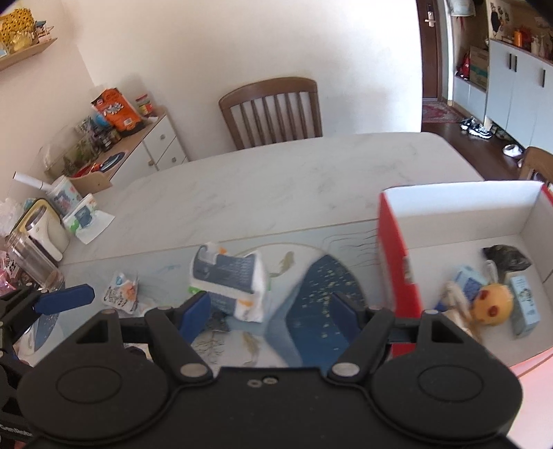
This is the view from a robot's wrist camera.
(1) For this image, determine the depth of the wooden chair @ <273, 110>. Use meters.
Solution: approx. 1.11 meters
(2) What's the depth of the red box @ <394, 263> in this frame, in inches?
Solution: approx. 9 inches
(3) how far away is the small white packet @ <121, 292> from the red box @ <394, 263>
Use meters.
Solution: approx. 0.40 meters
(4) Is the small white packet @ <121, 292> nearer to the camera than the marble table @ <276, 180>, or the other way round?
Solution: the small white packet
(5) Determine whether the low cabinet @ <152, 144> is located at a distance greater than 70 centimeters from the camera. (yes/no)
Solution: yes
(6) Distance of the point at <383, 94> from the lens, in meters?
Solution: approx. 1.02 meters
